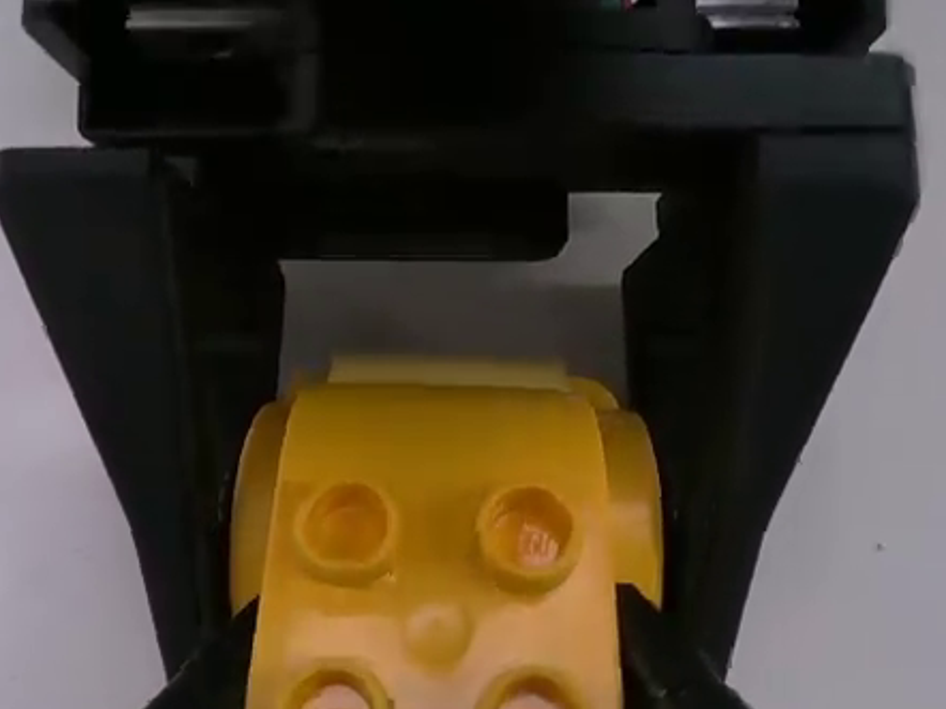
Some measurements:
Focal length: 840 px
the yellow studded plastic block located at (426,519) lateral offset from jaws (metres) = left 0.002
wrist frame vert delta from the tool axis to the yellow studded plastic block located at (426,519) (metres) = up 0.018
